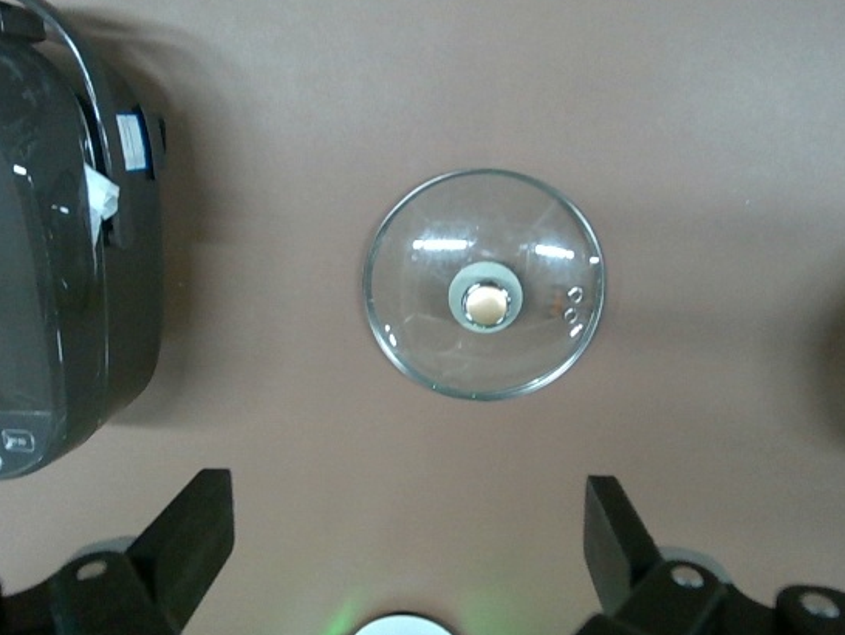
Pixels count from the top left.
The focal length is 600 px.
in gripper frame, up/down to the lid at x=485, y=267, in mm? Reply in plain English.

Nudge it 40 mm up.

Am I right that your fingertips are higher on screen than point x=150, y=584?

Yes.

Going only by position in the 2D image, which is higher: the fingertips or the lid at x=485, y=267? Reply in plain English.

The lid at x=485, y=267 is higher in the 2D image.

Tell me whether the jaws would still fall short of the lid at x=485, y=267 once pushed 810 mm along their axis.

no

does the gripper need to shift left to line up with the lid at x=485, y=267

no

